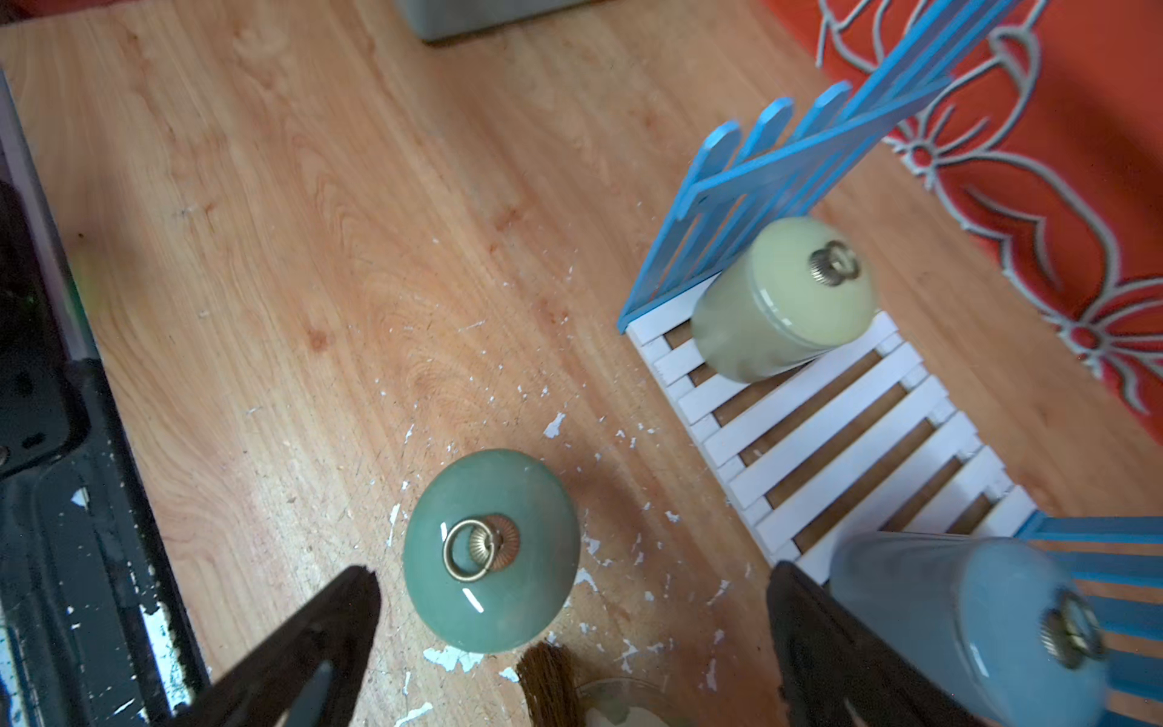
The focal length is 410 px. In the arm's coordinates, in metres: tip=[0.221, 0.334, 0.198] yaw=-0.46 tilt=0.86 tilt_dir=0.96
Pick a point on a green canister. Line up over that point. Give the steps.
Green canister: at (491, 550)
Spot straight below the gripper: (535, 559)
Gap right in the image ≈ -0.019 m
Gap up in the image ≈ 0.004 m
Image right, in the arm's axes = (cos(yaw), sin(yaw)) = (cos(-0.46), sin(-0.46)) = (0.896, -0.444)
Image up, in the arm's axes = (-sin(yaw), cos(yaw)) = (0.444, 0.896)
Move = gap right * image right + gap up * image up = -0.019 * (0.896, -0.444) + 0.004 * (0.444, 0.896) = (-0.015, 0.012) m
Target = tip + move = (0.221, 0.334) + (-0.015, 0.012) = (0.206, 0.346) m
Length of the move = sqrt((-0.015)^2 + 0.012^2) = 0.019 m
Lined up to begin with (within 0.02 m)? 0.019 < 0.02, so yes
